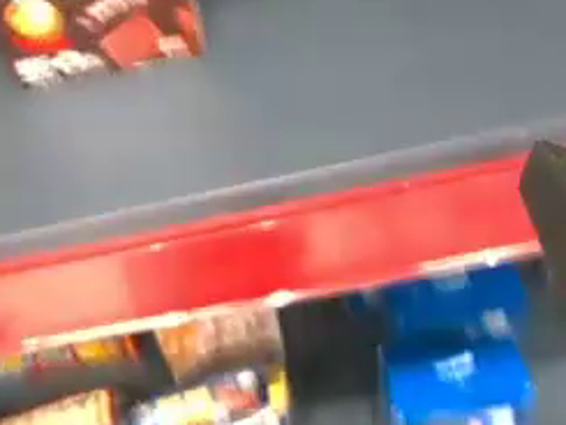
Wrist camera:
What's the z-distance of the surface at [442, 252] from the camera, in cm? 30.3 centimeters
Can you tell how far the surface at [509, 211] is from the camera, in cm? 29.5 centimeters
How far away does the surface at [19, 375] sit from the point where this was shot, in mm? 642 millimeters
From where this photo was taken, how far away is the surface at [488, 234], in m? 0.299 meters
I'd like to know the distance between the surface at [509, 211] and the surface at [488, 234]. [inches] 0.5 inches
